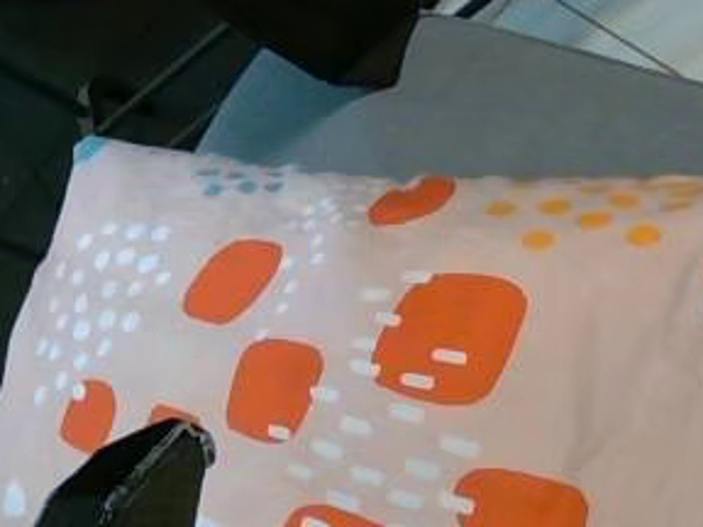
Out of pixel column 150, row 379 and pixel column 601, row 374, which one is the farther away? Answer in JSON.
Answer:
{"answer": "pixel column 150, row 379"}
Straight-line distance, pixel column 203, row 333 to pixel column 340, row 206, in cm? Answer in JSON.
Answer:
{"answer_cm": 9.6}
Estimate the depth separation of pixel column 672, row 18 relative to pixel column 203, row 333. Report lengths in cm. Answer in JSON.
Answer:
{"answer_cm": 58.1}
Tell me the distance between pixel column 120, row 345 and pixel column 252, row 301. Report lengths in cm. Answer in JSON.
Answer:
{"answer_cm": 9.0}
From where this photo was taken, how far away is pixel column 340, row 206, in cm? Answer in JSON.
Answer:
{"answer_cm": 52.7}
